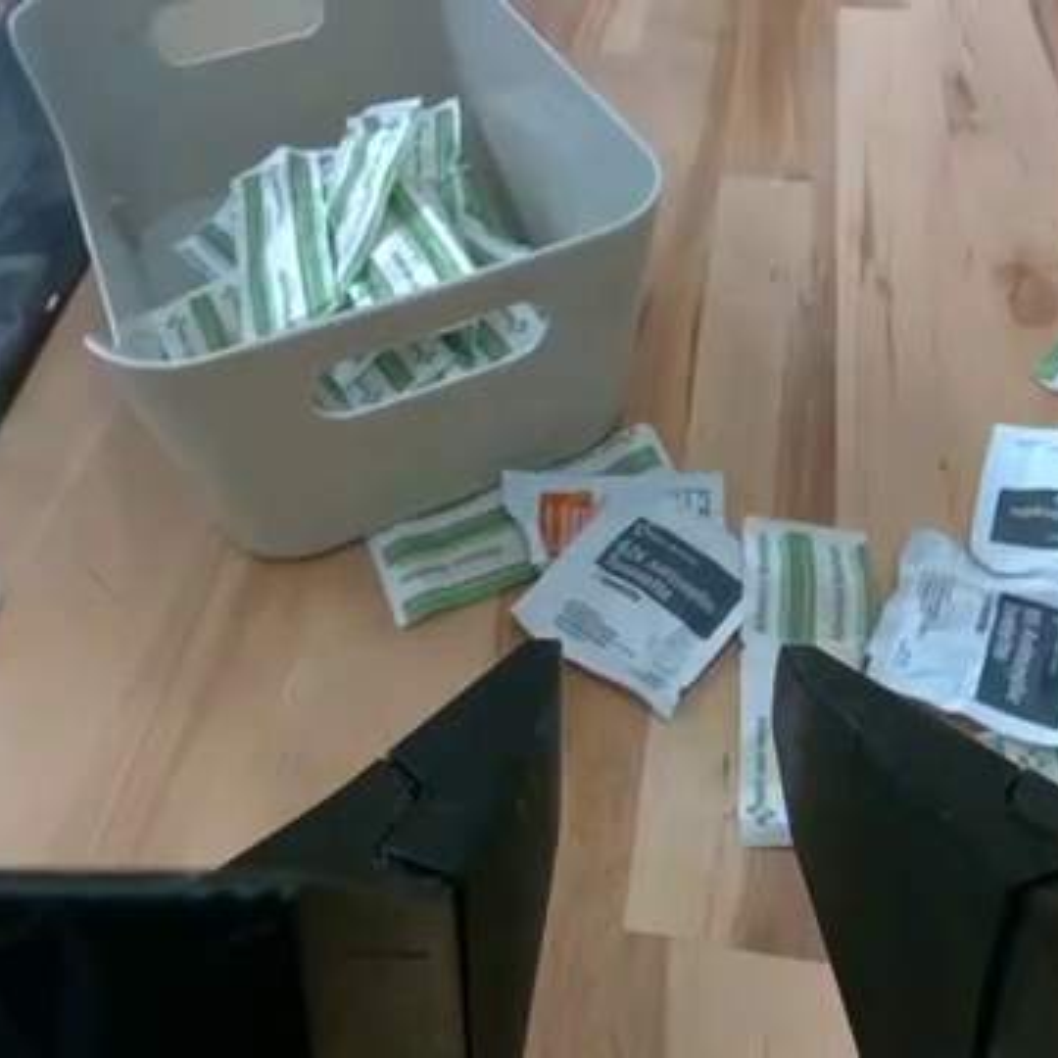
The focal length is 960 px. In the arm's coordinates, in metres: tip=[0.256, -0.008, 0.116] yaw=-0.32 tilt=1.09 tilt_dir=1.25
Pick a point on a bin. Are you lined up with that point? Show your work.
Bin: at (348, 265)
Going straight down, the gripper lands at: (641, 1004)
Error right in the image ~ -0.081 m
Error up in the image ~ 0.191 m
Image right, in the arm's axes = (cos(yaw), sin(yaw)) = (cos(-0.32), sin(-0.32)) = (0.949, -0.315)
Image up, in the arm's axes = (-sin(yaw), cos(yaw)) = (0.315, 0.949)
Move = error right * image right + error up * image up = -0.081 * (0.949, -0.315) + 0.191 * (0.315, 0.949) = (-0.017, 0.207) m
New position = tip + move = (0.256, -0.008) + (-0.017, 0.207) = (0.239, 0.199) m
Length of the move = sqrt((-0.017)**2 + 0.207**2) = 0.208 m
Lined up (within 0.02 m)? 0.208 >= 0.02, so no
